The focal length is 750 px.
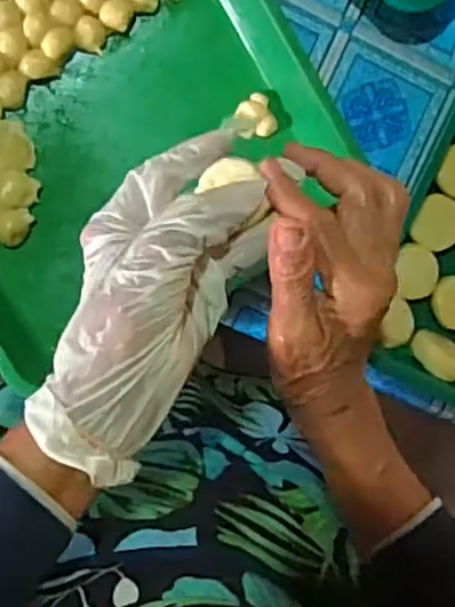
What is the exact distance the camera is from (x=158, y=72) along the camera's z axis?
1.697ft

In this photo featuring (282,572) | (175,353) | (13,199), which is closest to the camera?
(175,353)

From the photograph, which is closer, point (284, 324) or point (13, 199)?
point (284, 324)

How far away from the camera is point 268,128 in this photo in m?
0.515

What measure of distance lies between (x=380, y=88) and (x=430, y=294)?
0.504 ft

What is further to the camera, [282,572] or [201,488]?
[201,488]

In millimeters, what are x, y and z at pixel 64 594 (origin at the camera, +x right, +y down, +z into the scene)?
(-80, 141, 386)

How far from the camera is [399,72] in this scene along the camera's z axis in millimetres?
533

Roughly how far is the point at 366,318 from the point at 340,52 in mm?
236

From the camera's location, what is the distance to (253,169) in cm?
39.5

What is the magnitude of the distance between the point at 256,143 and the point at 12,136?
0.167 meters

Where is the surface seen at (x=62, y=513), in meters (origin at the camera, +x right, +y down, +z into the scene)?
(-0.075, 0.095, 0.355)

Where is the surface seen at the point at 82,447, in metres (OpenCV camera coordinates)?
(-0.066, 0.065, 0.350)

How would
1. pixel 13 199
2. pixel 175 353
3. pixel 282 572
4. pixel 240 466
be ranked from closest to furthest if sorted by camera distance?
pixel 175 353 → pixel 282 572 → pixel 13 199 → pixel 240 466

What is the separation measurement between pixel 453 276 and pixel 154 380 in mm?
274

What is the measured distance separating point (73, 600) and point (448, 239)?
13.32 inches

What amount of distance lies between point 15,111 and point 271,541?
322mm

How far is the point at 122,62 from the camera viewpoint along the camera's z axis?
1.670 ft

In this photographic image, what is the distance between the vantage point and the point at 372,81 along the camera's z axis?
1.746 ft

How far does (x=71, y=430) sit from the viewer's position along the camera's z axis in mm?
348

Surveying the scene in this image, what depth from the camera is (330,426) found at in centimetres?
40.7

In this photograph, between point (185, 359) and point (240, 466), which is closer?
point (185, 359)

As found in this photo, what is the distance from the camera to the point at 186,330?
15.05 inches
